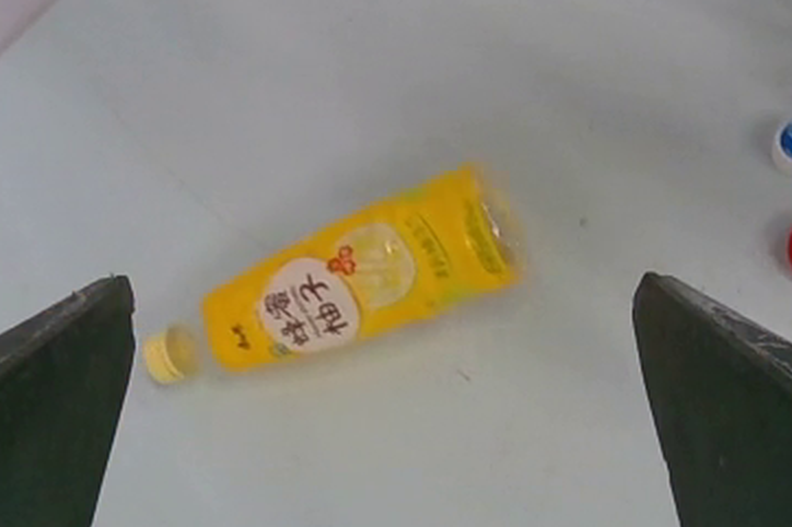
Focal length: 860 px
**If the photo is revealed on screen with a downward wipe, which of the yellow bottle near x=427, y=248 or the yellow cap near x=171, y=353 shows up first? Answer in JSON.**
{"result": "the yellow bottle"}

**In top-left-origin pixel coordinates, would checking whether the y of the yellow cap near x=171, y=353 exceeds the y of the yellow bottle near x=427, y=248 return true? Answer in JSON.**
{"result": "yes"}

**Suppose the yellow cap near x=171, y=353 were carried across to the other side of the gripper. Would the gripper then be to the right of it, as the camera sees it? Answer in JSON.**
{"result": "no"}

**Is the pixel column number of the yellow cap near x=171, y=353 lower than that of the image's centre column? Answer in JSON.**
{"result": "yes"}

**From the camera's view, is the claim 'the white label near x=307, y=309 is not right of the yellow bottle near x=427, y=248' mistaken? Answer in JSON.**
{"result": "no"}

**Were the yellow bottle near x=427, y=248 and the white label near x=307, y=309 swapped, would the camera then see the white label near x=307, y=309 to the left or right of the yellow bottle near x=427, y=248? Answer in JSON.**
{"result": "right"}

